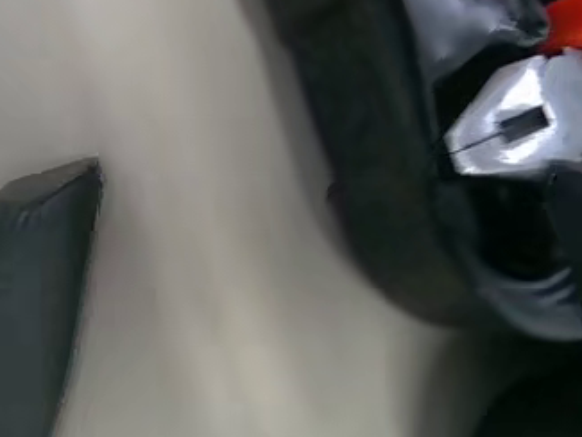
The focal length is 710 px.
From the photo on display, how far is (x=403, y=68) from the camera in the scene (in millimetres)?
105

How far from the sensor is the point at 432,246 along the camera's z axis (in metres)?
0.11

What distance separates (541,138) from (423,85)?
28mm

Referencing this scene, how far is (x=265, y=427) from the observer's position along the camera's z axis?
0.363 ft

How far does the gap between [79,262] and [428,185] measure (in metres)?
0.05

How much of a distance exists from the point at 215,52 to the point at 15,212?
0.161 feet

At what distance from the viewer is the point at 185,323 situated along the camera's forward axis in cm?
10.5

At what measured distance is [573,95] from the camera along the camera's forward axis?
0.13m

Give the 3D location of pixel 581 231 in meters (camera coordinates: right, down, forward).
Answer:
(0.039, 0.002, 0.096)

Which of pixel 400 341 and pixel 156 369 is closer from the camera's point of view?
pixel 156 369

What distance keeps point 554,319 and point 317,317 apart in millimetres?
38

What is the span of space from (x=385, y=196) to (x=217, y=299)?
0.03 meters

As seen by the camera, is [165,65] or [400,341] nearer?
[165,65]

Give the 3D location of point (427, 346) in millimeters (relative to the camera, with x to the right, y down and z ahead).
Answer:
(25, 23, 132)

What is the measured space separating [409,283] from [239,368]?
0.104 ft

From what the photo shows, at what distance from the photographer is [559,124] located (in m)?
0.12

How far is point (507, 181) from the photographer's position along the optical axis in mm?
115

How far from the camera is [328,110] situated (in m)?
0.12

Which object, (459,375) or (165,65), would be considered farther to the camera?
(459,375)

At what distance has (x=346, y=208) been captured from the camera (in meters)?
0.12

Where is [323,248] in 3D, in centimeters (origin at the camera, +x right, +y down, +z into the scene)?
(0.5, 0.5, 12.2)
